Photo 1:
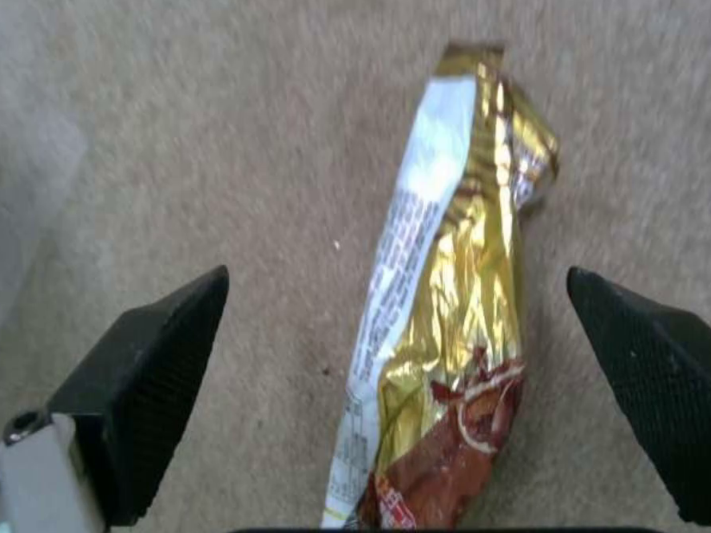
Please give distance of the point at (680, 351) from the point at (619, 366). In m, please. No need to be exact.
0.02
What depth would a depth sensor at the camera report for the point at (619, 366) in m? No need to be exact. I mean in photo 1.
0.10
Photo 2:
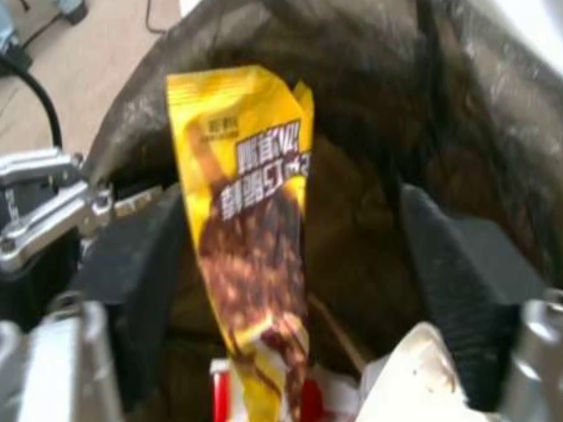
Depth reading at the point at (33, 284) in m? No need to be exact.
0.20
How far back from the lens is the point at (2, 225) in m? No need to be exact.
0.21
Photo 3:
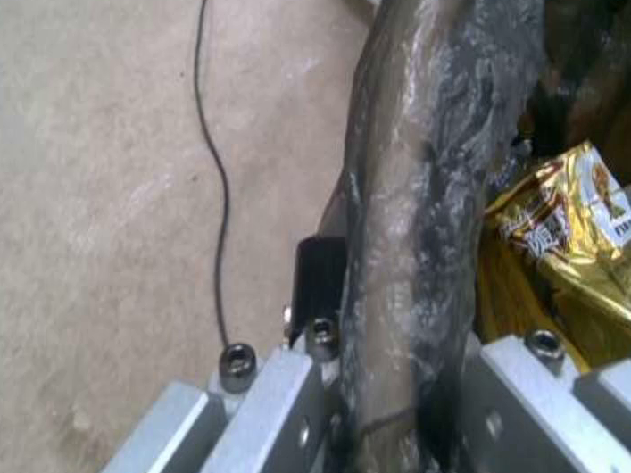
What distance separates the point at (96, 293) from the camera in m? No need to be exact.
0.55
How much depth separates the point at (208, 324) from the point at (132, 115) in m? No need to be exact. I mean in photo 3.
0.17
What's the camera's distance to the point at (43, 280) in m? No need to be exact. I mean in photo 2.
0.21
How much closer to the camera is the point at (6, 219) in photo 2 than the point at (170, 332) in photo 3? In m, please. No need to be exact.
0.31
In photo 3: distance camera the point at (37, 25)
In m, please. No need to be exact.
0.82
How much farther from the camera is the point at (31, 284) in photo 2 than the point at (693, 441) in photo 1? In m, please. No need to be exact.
0.12
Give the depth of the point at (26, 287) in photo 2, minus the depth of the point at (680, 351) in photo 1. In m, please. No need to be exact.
0.12
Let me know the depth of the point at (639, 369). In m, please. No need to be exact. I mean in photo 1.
0.09
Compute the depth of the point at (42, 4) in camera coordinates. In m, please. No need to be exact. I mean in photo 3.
0.85
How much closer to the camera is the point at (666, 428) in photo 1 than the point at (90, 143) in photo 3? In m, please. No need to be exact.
0.59
